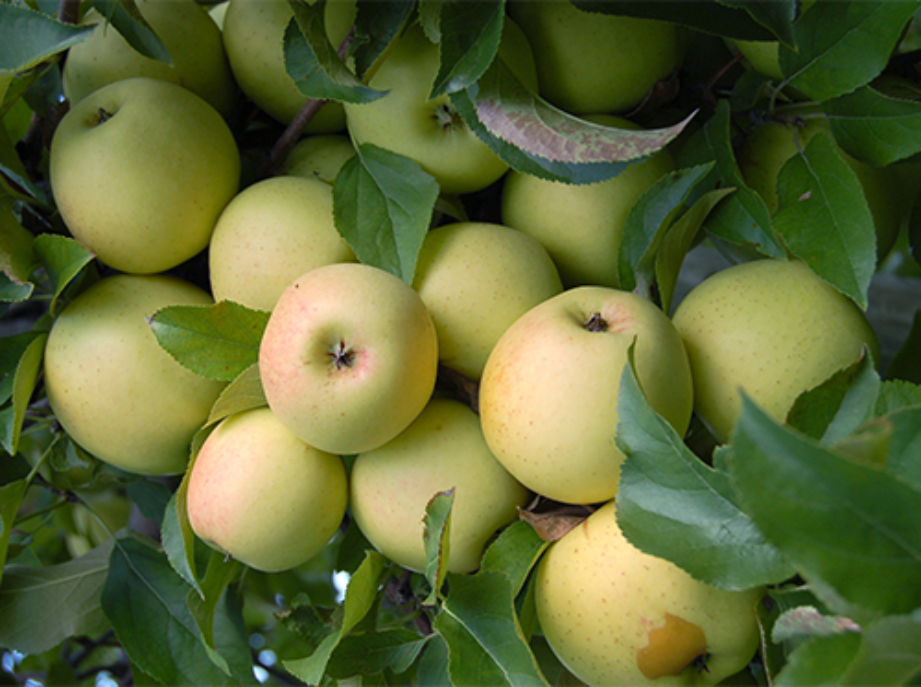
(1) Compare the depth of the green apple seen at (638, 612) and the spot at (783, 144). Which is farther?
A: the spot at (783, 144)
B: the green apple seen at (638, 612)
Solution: A
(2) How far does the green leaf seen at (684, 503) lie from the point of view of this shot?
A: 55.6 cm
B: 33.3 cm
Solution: B
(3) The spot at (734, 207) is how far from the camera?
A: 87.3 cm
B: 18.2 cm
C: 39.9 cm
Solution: C
